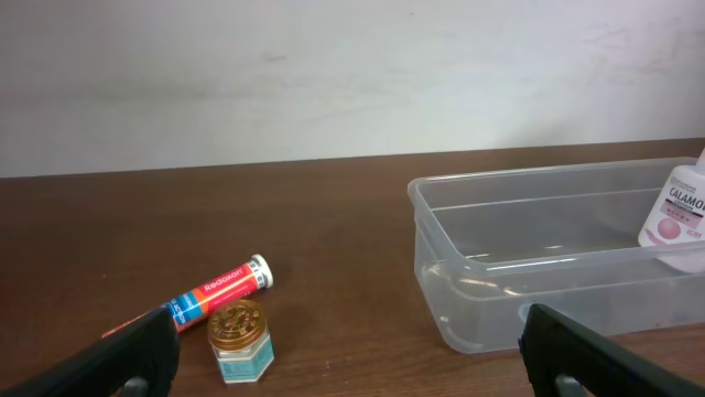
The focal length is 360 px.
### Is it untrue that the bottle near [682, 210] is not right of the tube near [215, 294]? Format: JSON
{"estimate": "yes"}

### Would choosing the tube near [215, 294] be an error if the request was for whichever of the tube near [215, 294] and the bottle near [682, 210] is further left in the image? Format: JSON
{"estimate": "no"}

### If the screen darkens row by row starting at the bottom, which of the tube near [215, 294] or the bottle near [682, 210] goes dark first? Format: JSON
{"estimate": "the tube"}

